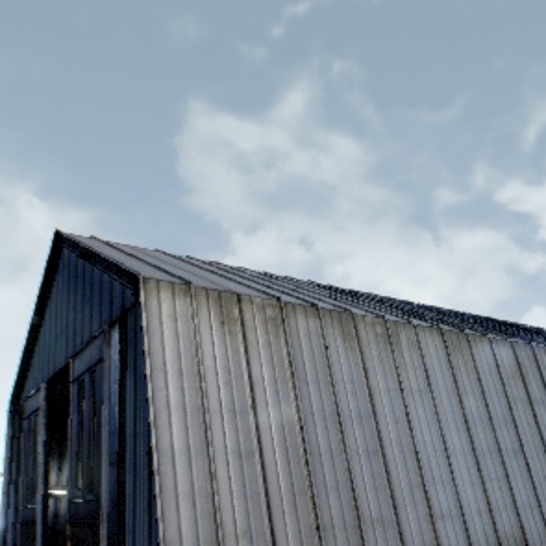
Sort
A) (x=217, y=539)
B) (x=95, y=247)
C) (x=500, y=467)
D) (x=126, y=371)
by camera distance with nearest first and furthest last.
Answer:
1. (x=217, y=539)
2. (x=126, y=371)
3. (x=500, y=467)
4. (x=95, y=247)

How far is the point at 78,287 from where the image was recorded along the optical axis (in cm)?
2544

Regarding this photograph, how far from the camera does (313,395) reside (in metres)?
17.9

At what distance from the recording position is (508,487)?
1969cm

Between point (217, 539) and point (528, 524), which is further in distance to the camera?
point (528, 524)

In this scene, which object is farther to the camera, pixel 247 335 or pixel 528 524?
pixel 528 524

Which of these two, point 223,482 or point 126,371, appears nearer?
point 223,482

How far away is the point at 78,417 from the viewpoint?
22287 mm

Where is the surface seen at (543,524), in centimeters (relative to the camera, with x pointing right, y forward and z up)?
(1000, 1952, -936)

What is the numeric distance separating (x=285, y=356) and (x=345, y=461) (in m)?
3.70

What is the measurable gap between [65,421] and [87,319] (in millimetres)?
16425

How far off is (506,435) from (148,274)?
1413cm

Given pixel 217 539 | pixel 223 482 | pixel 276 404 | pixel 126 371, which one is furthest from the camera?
pixel 126 371

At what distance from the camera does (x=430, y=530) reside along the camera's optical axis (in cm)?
1704

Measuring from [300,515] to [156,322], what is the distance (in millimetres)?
6517

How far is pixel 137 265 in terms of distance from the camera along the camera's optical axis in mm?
20490

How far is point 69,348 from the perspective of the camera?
2570cm

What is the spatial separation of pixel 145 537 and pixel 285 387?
18.4 ft

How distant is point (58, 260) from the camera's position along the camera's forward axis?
29.3 meters

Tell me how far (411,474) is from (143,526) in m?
8.23

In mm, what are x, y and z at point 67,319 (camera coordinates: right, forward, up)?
(-8351, 26619, -2259)

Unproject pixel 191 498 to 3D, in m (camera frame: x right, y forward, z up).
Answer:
(-2.01, 14.35, -5.62)

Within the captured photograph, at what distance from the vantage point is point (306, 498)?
15.7 metres
